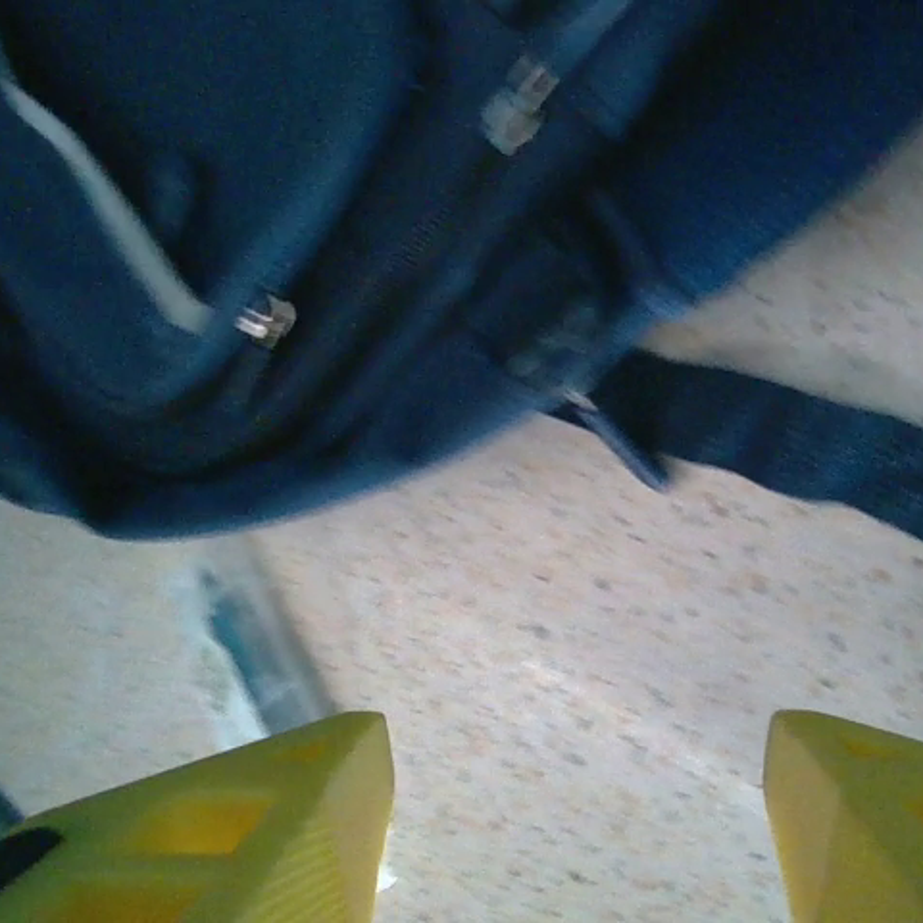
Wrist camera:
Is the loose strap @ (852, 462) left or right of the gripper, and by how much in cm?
right by 6.4
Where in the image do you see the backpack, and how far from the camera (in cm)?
(295, 212), 17.0 cm
